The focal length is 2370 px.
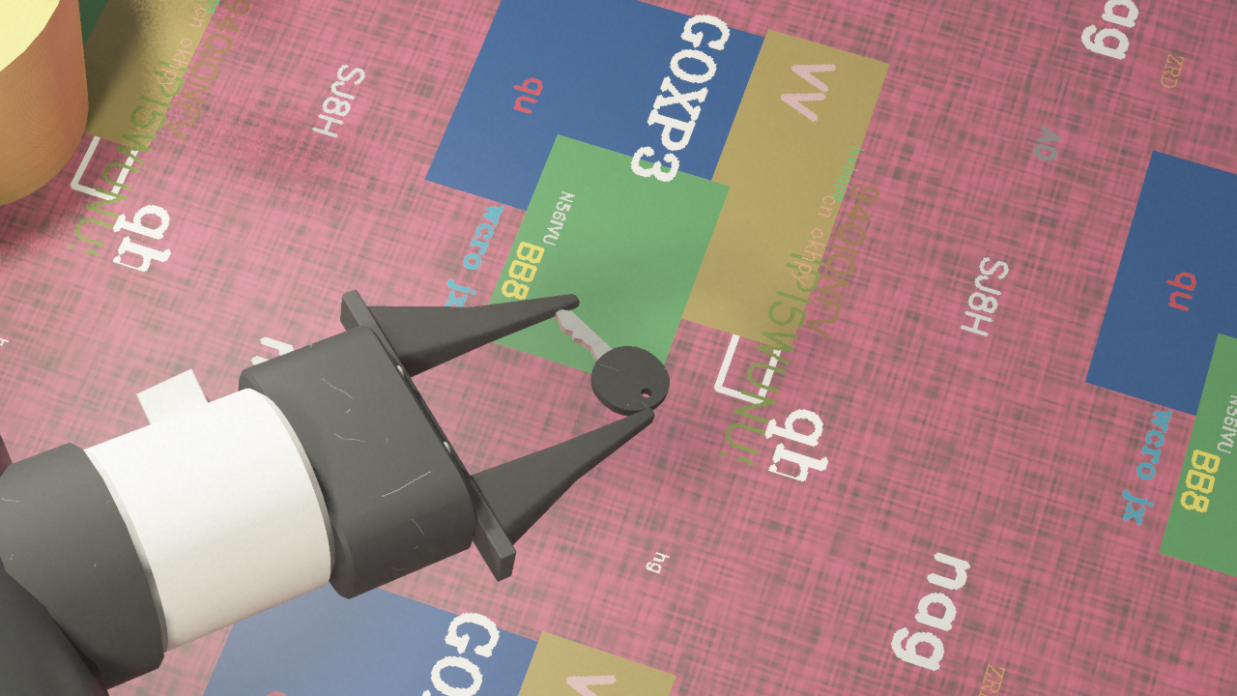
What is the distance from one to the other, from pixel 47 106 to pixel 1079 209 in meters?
0.46

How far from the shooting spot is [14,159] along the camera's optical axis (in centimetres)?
103.6

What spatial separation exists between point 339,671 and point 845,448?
23.6 centimetres

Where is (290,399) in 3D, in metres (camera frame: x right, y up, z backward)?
(-0.109, -0.017, -0.786)

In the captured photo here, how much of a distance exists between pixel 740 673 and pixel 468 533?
0.23 meters

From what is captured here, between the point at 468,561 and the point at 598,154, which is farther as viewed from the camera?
the point at 598,154

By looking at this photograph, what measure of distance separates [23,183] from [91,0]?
0.354 feet

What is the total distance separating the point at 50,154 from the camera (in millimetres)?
1059

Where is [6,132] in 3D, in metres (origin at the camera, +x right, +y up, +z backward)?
(-0.261, 0.092, -1.008)

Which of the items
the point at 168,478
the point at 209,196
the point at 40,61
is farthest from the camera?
the point at 209,196

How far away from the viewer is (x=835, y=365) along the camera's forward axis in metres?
1.04

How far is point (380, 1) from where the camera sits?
111.7 cm

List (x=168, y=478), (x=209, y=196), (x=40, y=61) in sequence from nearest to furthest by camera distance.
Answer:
(x=168, y=478), (x=40, y=61), (x=209, y=196)

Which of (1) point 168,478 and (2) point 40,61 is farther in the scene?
(2) point 40,61

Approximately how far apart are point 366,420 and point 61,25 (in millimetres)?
294

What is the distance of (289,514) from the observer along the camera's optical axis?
0.75 metres

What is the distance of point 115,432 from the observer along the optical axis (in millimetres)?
1030

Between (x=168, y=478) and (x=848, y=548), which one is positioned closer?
(x=168, y=478)

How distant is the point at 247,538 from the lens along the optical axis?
0.75m

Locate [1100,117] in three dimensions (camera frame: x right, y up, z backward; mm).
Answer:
(221, 106, -1086)

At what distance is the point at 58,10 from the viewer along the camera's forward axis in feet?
3.19

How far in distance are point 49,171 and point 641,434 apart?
29.6cm

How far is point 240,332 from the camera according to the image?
1049mm
